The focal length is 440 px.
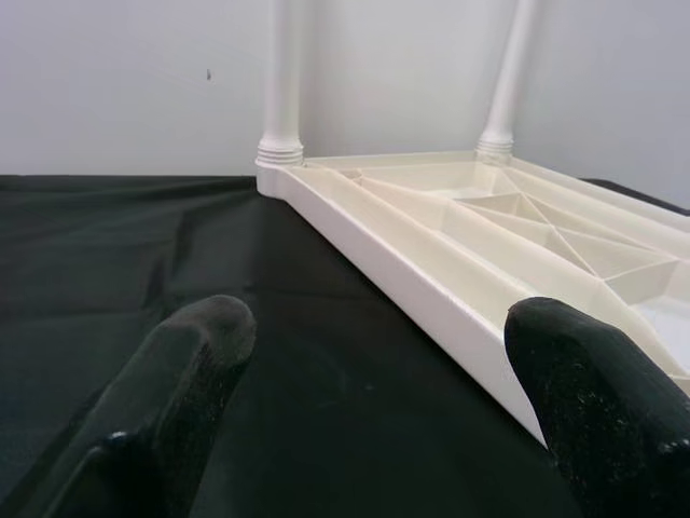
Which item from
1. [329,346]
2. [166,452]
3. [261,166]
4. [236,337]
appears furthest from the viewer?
[261,166]

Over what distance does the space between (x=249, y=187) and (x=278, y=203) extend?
51 mm

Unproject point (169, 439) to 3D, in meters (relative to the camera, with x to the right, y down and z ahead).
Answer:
(-0.024, 0.025, 0.060)

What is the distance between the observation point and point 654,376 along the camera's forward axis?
66 mm

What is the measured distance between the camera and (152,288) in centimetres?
27.8

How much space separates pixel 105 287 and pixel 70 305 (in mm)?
25

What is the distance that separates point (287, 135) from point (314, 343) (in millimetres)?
263

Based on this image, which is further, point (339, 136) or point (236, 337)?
point (339, 136)

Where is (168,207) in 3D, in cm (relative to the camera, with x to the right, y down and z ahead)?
(-16.2, -4.7, 39.8)

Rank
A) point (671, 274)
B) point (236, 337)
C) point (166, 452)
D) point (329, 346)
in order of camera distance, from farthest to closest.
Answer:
1. point (671, 274)
2. point (329, 346)
3. point (236, 337)
4. point (166, 452)

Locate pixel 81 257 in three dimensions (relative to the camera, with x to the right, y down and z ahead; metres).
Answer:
(-0.184, -0.002, 0.303)

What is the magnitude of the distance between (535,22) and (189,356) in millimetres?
578

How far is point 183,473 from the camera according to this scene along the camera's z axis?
0.215 feet

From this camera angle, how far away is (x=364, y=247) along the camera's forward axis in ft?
0.948

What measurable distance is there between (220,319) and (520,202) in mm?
428

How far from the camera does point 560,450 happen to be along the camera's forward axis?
0.261 ft

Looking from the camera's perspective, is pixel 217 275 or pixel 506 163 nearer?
pixel 217 275

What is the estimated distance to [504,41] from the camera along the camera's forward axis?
551 mm

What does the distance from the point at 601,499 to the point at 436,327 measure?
6.38 inches

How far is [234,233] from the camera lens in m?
0.367

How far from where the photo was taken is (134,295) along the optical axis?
10.58 inches

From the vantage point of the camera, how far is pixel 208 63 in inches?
18.28

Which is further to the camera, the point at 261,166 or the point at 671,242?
the point at 261,166
